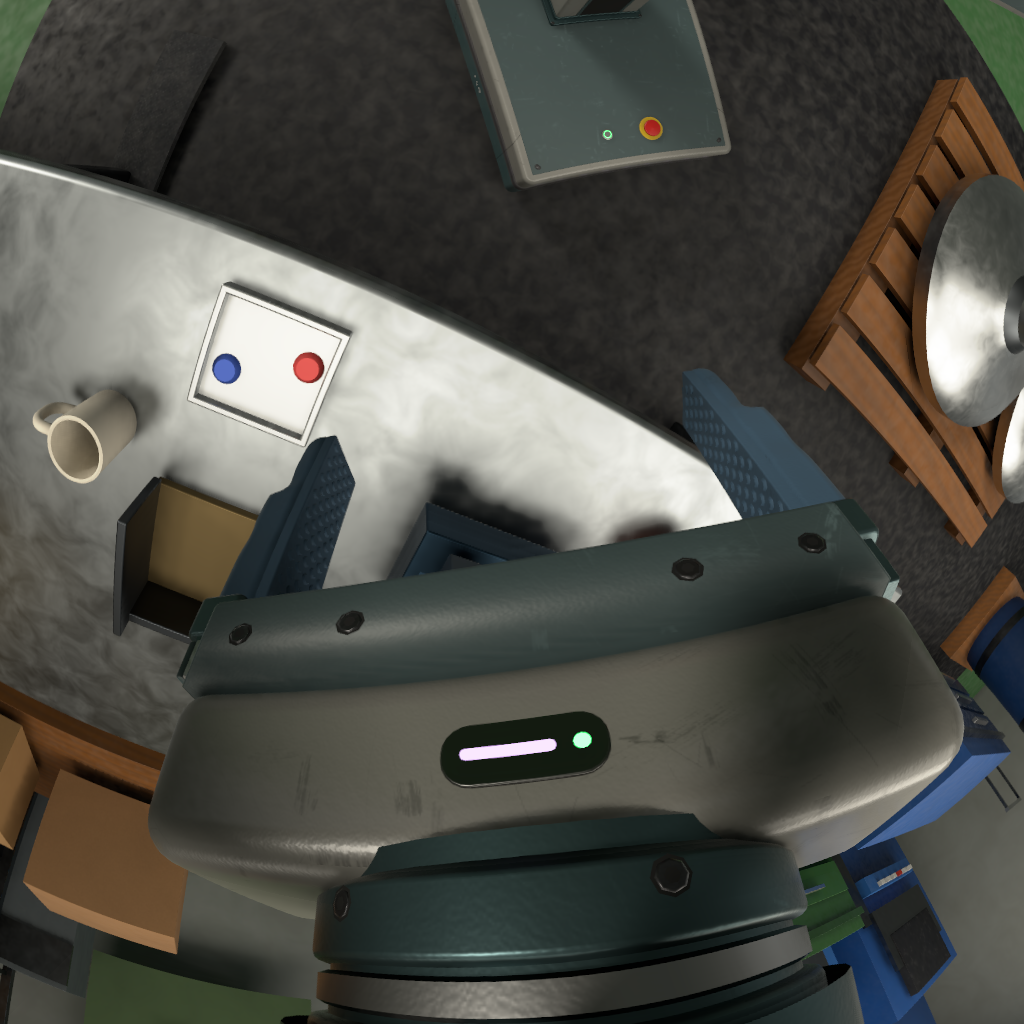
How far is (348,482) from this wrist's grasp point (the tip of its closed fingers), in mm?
56

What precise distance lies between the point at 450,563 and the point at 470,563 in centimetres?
1.9

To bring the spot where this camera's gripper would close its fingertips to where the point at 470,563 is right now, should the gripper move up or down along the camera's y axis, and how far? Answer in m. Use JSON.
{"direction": "down", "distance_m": 0.069}

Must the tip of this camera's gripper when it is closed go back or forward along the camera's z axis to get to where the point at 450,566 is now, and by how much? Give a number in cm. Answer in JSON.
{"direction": "forward", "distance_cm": 24.3}

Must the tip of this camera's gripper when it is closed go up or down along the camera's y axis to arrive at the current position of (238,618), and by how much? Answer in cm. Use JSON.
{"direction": "down", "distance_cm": 4.5}

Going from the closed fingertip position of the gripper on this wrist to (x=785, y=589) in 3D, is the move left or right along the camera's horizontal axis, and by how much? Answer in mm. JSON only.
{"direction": "right", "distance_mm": 38}

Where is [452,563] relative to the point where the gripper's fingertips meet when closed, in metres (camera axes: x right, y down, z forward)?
(-0.047, 0.068, 0.245)

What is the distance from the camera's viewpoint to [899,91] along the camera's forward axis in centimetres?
88.9

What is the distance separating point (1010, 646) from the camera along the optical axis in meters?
2.107

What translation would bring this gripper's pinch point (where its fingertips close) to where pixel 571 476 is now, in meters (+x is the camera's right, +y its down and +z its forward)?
(0.059, -0.008, 0.348)

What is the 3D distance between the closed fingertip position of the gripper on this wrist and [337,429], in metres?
0.327

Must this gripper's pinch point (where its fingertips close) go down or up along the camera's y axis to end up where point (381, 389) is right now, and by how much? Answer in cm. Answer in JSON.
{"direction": "up", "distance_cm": 8.0}

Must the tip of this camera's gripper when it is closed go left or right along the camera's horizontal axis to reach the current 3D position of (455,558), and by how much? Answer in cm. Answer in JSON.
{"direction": "left", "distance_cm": 4.5}

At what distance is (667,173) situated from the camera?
40.51 inches

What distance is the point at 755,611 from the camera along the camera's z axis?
63 mm

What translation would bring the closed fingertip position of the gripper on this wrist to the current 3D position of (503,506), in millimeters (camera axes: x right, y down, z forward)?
(-8, 22, 353)

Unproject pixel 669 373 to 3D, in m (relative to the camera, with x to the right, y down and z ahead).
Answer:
(0.422, -0.371, 1.312)

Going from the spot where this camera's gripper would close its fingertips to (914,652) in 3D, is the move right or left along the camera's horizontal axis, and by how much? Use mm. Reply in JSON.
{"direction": "right", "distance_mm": 51}
